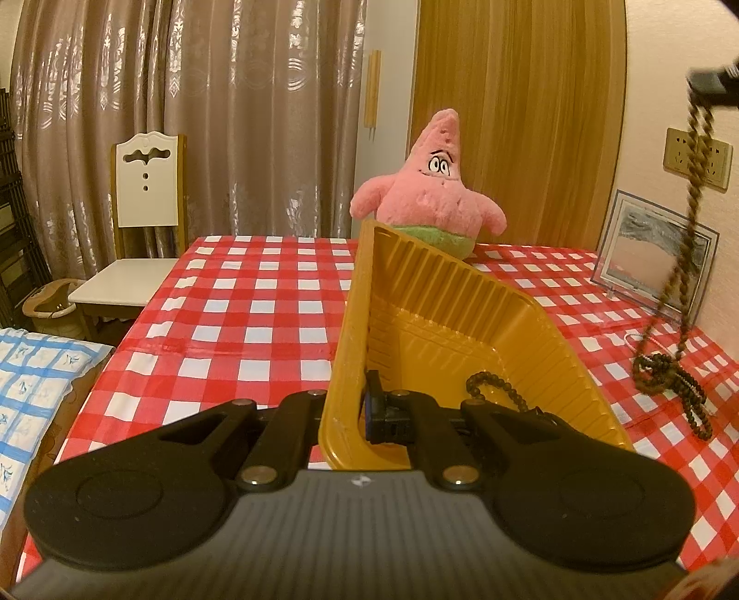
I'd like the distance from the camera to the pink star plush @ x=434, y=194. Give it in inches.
The camera is 18.1 in from the pink star plush @ x=434, y=194.
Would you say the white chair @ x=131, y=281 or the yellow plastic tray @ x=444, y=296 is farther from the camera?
The white chair, it's more distant.
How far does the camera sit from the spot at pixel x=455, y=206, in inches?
Approximately 18.2 in.
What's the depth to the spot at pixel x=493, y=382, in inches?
Maybe 11.2 in.
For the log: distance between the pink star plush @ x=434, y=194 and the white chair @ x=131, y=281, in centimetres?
Close to 114.3 cm.
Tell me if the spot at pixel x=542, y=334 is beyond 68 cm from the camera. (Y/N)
N
